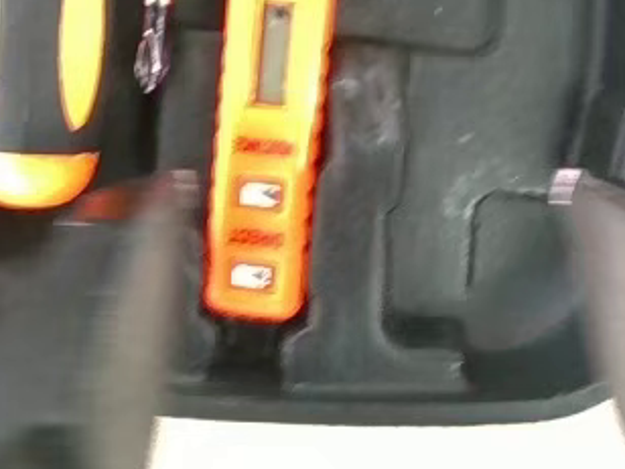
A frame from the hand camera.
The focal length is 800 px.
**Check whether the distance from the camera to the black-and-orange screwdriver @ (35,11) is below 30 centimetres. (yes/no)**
yes

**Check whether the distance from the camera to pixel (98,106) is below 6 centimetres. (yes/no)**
no

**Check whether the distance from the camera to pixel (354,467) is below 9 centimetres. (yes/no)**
no

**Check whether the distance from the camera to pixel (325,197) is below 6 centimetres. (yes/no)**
no

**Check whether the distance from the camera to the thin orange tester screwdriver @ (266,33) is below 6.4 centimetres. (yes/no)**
no

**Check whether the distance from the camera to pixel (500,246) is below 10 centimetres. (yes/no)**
no

